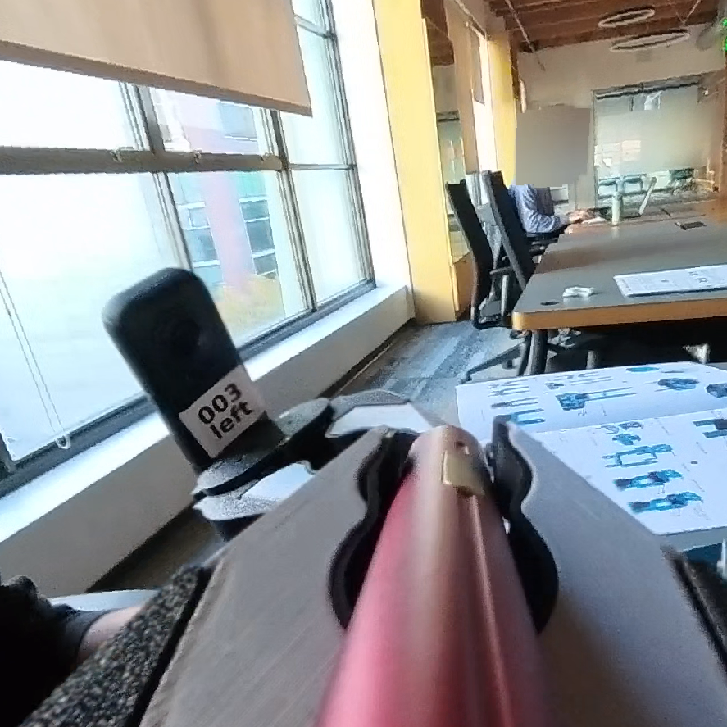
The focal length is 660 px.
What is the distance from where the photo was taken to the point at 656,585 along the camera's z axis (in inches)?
3.16

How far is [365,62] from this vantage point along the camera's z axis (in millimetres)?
4968

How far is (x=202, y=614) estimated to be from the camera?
0.084 meters

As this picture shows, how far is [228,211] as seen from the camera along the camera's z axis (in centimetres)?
352.7

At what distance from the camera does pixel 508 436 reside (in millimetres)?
123

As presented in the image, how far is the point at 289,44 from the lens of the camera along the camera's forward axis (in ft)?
12.303

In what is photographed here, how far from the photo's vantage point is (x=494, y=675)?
56 mm

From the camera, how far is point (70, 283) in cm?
246.1

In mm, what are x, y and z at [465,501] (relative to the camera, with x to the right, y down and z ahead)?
(15, 21, 94)

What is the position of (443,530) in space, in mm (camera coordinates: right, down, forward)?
(11, 23, 84)

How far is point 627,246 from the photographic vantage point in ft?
6.376
